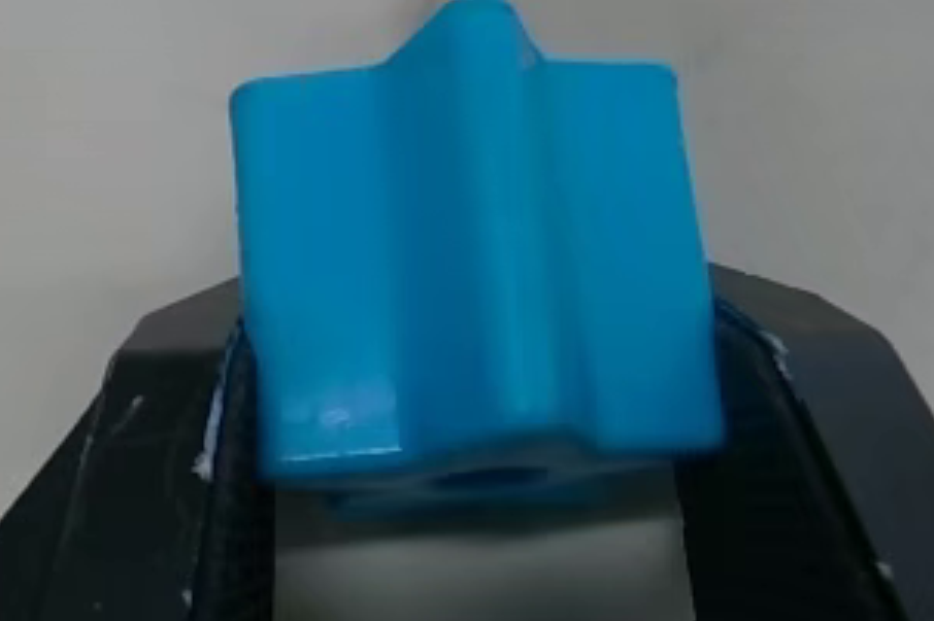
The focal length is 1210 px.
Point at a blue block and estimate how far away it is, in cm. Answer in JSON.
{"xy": [477, 295], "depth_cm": 7.3}
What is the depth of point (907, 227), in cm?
10.5
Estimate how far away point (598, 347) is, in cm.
7.6
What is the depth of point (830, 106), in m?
0.111
